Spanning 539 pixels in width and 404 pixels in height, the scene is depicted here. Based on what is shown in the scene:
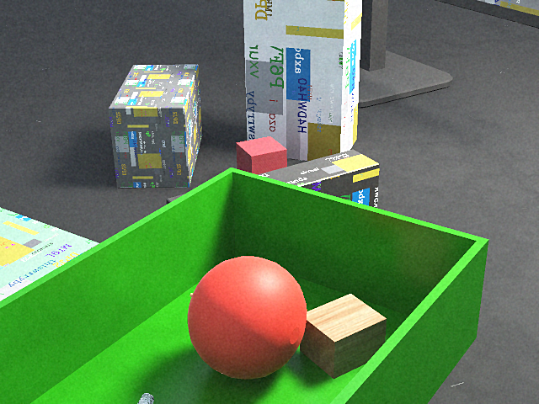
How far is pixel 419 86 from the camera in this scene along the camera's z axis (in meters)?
0.956

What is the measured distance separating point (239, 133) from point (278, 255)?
287mm

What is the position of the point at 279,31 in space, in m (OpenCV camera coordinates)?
(0.009, -0.158, 0.738)

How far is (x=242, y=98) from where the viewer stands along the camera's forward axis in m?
0.955

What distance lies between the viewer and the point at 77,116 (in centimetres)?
90.9

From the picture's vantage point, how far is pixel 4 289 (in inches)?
21.72

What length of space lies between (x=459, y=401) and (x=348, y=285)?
0.125 m

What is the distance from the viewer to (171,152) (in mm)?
722

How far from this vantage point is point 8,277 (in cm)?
56.6

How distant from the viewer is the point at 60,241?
24.04 inches

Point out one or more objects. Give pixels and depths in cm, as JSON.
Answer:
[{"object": "block", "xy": [343, 335], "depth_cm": 48.2}]

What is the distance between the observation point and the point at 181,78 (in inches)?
30.47

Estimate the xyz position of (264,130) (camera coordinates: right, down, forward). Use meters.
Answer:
(-0.005, -0.070, 0.789)

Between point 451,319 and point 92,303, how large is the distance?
22.0 cm

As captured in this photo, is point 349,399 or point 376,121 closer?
point 349,399

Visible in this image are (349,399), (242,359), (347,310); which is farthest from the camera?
(347,310)

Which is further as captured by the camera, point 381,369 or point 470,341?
point 470,341

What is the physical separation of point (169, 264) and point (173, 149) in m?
0.191
